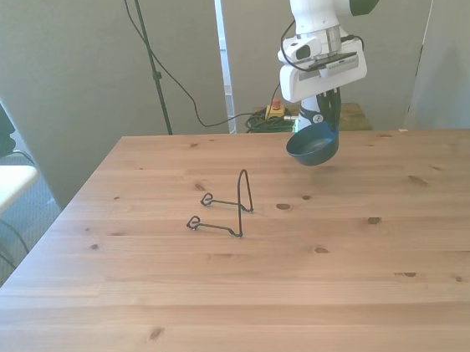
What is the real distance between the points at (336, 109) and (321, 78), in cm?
8.6
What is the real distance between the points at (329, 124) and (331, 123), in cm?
0.9
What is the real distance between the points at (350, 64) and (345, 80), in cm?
3.4
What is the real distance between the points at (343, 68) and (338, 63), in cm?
1.6
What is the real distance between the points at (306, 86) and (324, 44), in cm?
8.8
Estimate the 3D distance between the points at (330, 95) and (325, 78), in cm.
4.5
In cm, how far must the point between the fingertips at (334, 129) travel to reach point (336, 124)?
1.6
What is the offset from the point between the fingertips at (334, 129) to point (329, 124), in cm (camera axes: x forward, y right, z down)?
-1.2, -1.2, -0.8
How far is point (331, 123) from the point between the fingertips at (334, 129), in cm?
2.6
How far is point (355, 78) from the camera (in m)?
0.71
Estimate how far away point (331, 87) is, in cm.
69.7
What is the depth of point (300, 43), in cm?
64.8
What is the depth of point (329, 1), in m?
0.61
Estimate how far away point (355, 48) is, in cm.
69.1
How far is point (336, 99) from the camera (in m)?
0.72
